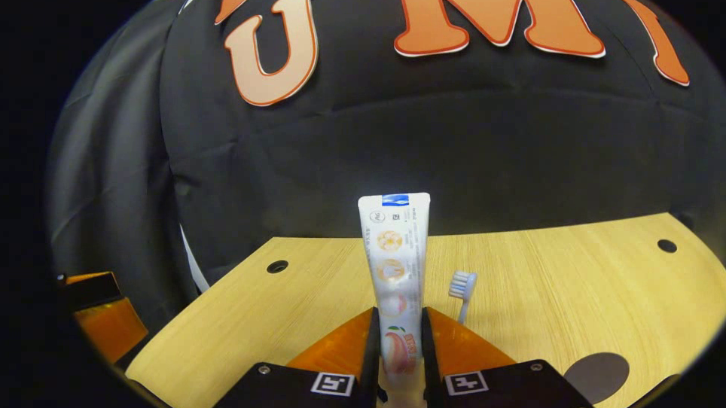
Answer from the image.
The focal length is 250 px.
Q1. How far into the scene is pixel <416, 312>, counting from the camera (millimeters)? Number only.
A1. 119

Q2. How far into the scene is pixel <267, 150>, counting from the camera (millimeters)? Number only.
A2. 533

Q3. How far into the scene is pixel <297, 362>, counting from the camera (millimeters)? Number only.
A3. 84

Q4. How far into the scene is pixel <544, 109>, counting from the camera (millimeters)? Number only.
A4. 279

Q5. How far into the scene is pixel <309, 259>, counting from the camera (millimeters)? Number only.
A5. 493

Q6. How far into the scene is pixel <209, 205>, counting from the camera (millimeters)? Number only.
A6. 645

